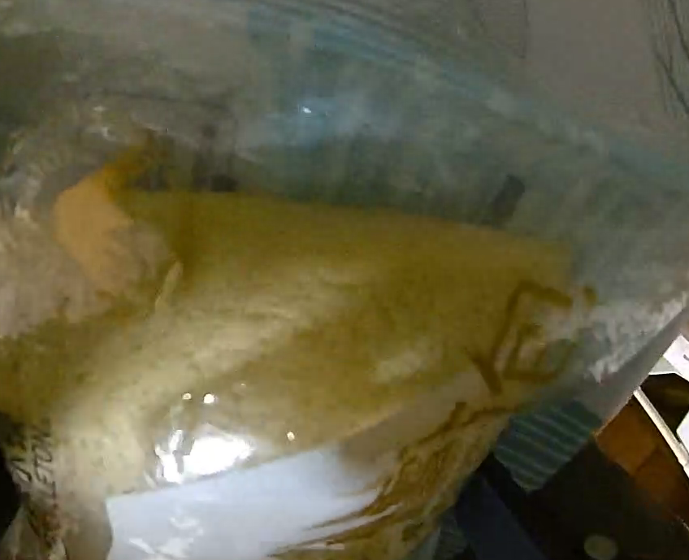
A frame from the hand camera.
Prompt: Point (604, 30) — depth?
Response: approximately 8.0 cm

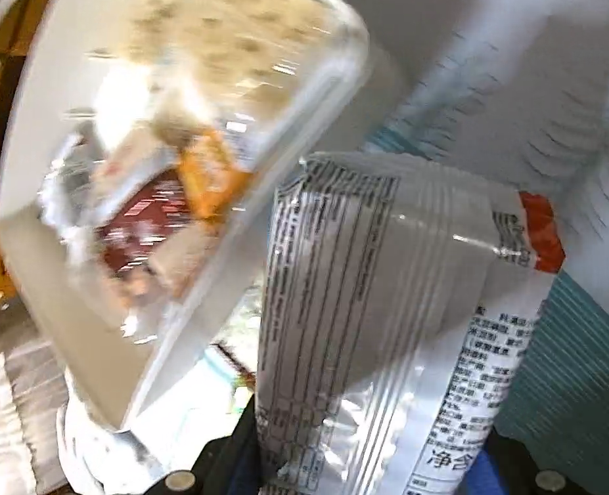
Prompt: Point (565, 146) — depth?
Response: approximately 17.9 cm

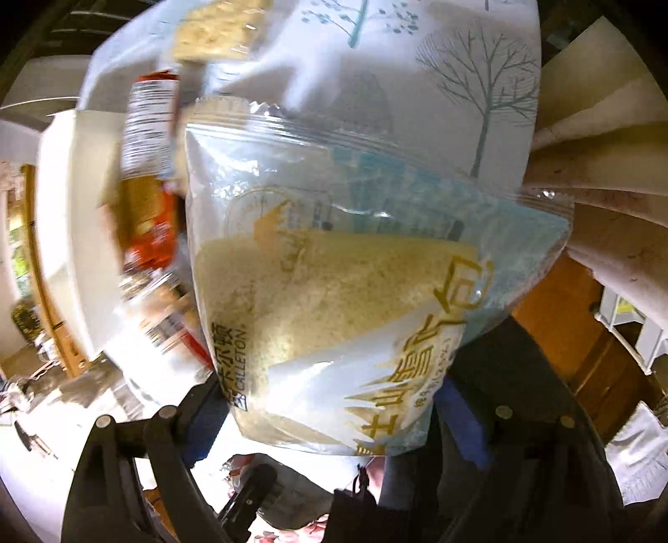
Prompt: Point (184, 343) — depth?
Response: approximately 19.7 cm

